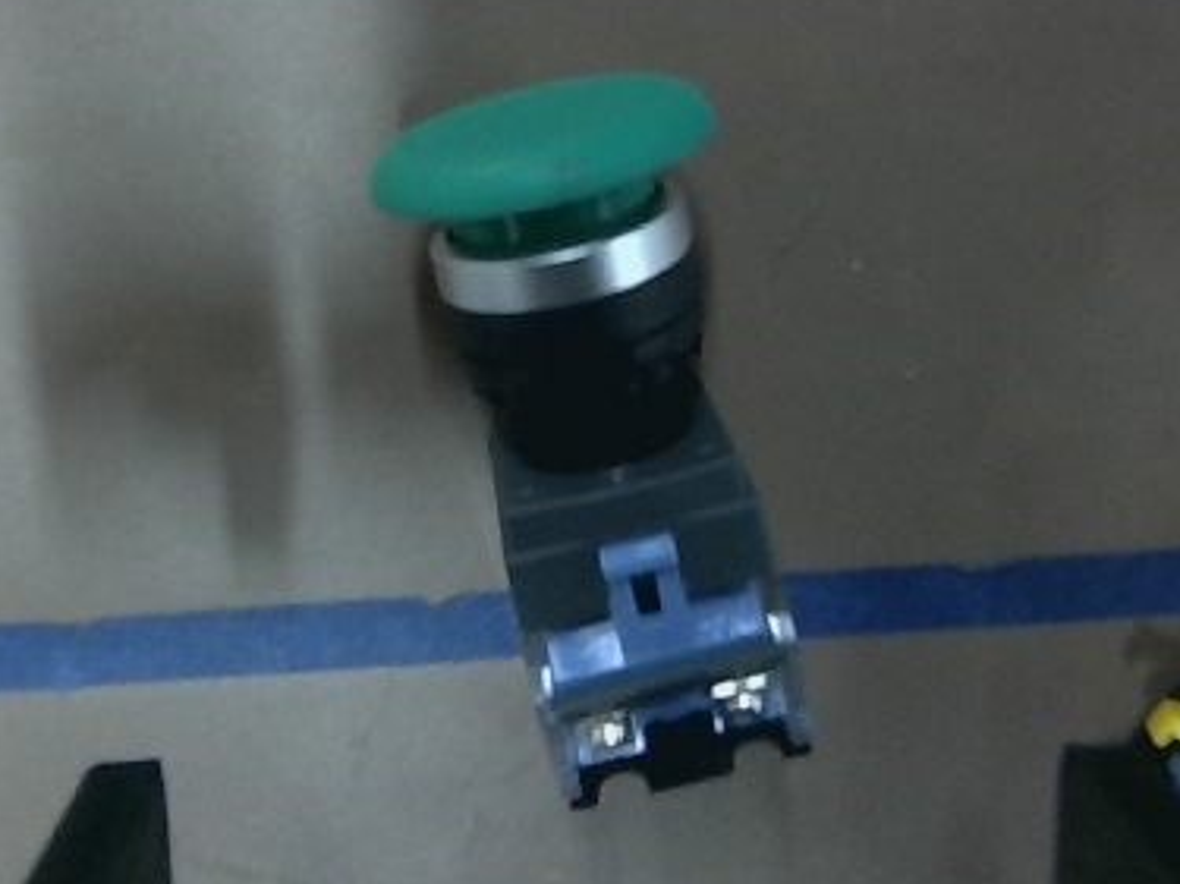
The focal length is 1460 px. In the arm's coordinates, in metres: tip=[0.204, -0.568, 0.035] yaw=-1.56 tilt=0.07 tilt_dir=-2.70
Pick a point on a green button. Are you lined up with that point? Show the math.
Green button: pixel (545, 165)
Going straight down, the gripper lands at: (592, 748)
Offset right in the image: about -0.005 m
Offset up in the image: about 0.069 m
Image right, in the arm's axes = (cos(yaw), sin(yaw)) = (cos(-1.56), sin(-1.56)) = (0.011, -1.000)
Image up, in the arm's axes = (-sin(yaw), cos(yaw)) = (1.000, 0.011)
Move = offset right * image right + offset up * image up = -0.005 * (0.011, -1.000) + 0.069 * (1.000, 0.011) = (0.069, 0.006) m
Target = tip + move = (0.204, -0.568) + (0.069, 0.006) = (0.273, -0.562) m
Distance to move = sqrt(0.069^2 + 0.006^2) = 0.069 m
Lined up (within 0.02 m)? 0.069 >= 0.02, so no
